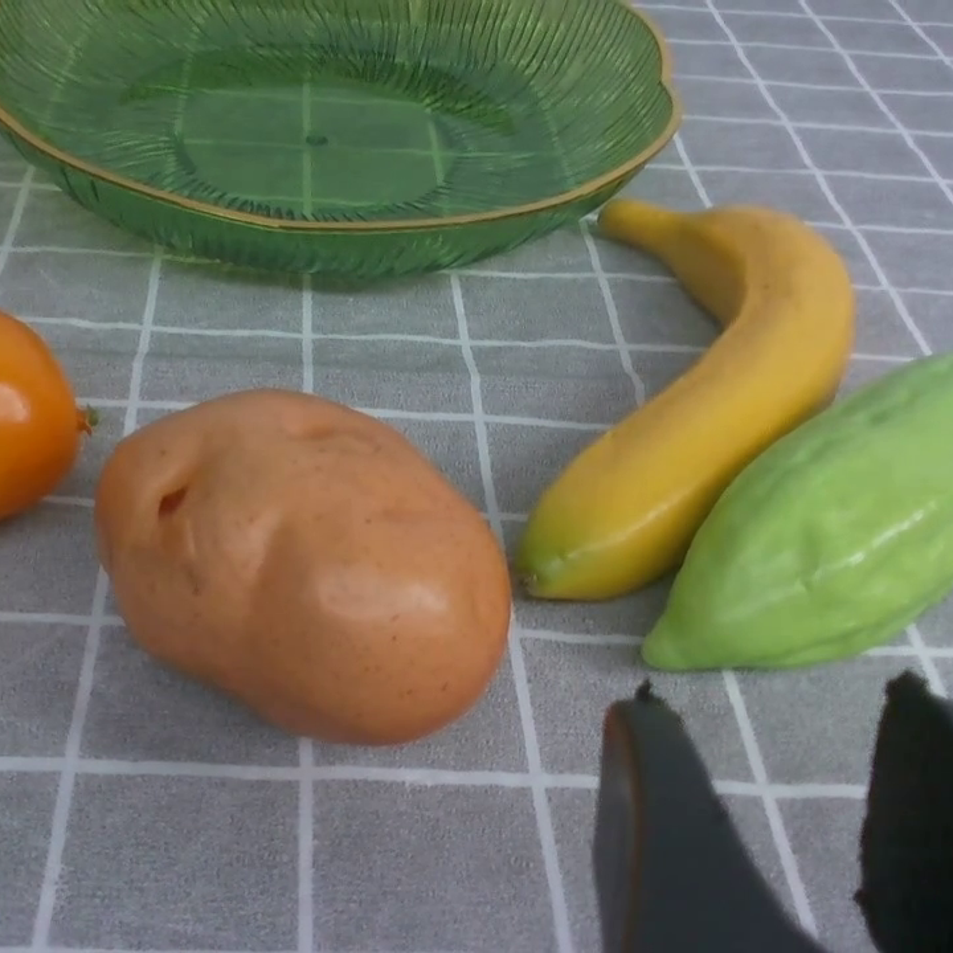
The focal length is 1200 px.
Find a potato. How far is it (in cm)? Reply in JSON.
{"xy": [297, 563], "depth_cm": 21.8}
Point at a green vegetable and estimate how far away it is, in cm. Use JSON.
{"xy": [868, 510], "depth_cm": 25.8}
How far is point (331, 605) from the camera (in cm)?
21.6
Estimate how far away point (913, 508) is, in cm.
25.9
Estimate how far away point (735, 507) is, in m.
0.27
